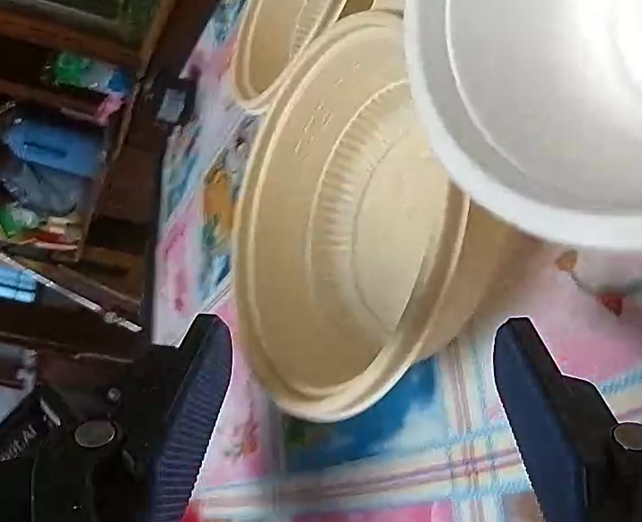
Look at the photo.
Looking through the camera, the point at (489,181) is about 11.2 cm away.
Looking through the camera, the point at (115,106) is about 156.0 cm away.
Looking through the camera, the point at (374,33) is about 18.2 cm away.
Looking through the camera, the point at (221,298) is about 40.5 cm away.
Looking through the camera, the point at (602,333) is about 13.7 cm away.
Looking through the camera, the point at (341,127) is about 23.7 cm away.
